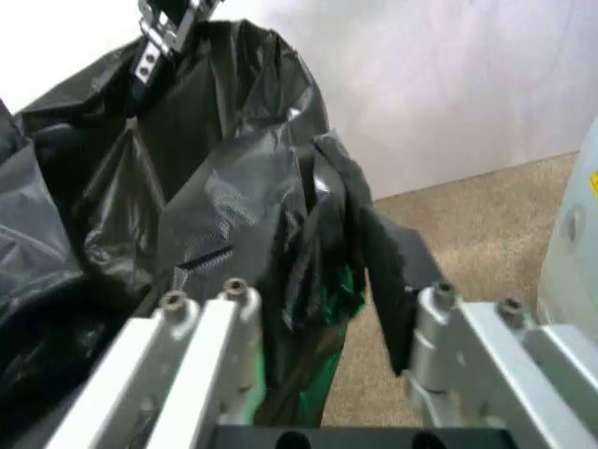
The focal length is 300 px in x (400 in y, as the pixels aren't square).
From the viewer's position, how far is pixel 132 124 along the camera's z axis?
249 millimetres

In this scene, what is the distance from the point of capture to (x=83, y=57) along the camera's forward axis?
1.664 feet

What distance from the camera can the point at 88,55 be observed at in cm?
51.3

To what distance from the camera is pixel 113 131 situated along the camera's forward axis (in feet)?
0.796

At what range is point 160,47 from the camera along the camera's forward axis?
23.7 centimetres

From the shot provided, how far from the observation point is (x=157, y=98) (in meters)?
0.253

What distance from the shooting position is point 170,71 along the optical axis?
0.252 meters

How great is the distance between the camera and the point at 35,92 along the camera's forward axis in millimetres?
464

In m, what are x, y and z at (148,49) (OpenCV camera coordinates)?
(-0.119, -0.106, 0.238)

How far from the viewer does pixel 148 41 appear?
0.237 meters
